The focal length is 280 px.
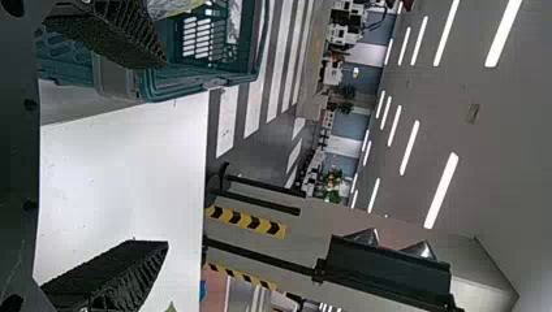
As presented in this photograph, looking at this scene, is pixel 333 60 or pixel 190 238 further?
pixel 333 60

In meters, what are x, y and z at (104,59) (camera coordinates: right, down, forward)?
(-0.130, -0.073, 0.212)

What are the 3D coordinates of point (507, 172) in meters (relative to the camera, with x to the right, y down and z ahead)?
(2.206, 0.168, 2.670)

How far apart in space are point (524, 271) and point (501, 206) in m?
0.642

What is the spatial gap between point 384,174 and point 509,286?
238.35 inches

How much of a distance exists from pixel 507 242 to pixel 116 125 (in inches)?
123.98

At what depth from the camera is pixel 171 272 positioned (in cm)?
67.2

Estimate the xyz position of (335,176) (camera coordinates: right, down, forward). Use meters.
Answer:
(2.316, 0.844, 11.092)

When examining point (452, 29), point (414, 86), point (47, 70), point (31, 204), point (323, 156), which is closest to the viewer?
point (31, 204)

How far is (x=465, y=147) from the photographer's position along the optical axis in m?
3.623

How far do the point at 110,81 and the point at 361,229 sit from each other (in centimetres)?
289.7

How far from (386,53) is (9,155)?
15.325m

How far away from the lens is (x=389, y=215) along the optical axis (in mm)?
6513

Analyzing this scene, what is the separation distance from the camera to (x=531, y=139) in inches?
96.10

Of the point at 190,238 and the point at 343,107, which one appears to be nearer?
the point at 190,238

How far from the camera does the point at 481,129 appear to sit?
333.3 centimetres

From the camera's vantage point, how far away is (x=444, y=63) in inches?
203.44

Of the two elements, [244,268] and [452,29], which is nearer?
[244,268]

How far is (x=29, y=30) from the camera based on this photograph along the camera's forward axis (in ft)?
0.344

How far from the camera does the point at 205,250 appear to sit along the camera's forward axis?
277.8 centimetres

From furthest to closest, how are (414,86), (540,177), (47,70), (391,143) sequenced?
(391,143)
(414,86)
(540,177)
(47,70)

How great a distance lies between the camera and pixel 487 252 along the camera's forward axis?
8.800 ft

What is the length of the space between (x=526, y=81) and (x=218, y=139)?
118.82 inches
